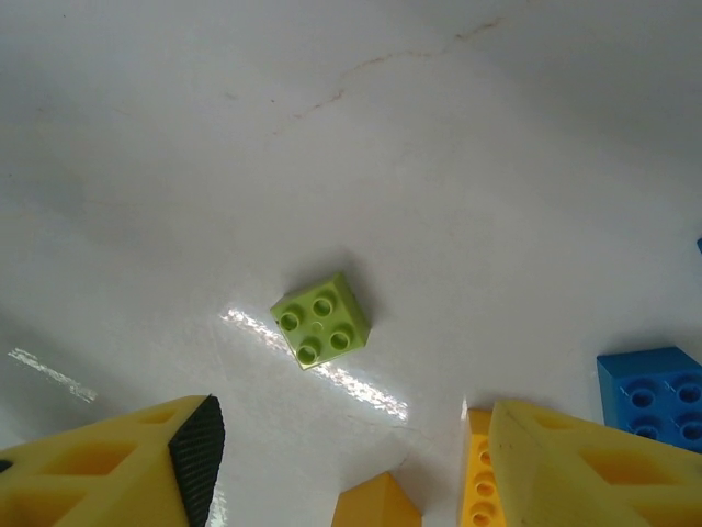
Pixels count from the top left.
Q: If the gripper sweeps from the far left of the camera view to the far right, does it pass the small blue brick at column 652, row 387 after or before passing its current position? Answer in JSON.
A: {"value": "after"}
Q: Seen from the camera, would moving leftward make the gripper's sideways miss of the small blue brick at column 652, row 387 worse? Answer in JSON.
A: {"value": "yes"}
